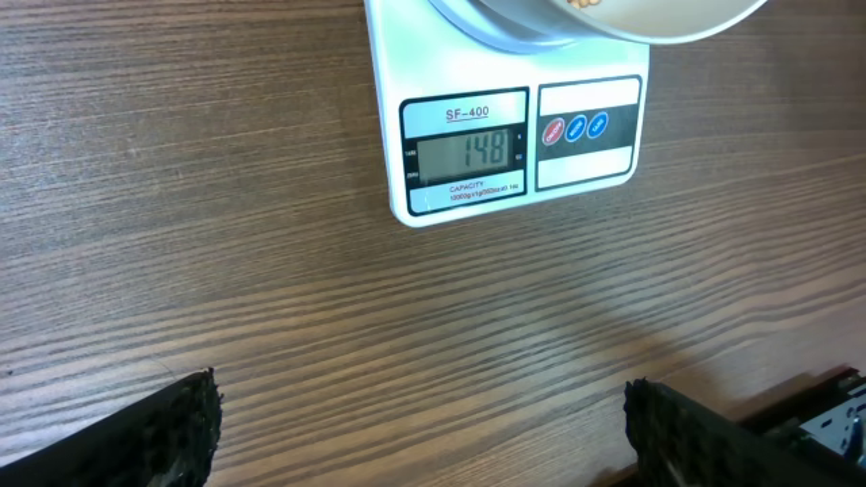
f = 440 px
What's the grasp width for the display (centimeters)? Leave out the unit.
1.9
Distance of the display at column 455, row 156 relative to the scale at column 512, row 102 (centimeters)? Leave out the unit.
3.9
